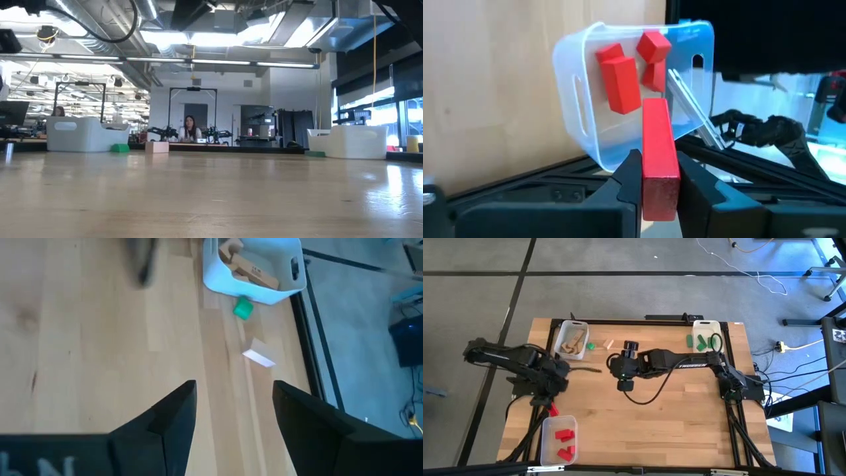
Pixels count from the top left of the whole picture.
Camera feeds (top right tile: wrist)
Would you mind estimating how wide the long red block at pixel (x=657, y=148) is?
Approximately 0.6 inches.
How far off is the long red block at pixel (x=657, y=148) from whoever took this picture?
Approximately 3.6 inches.
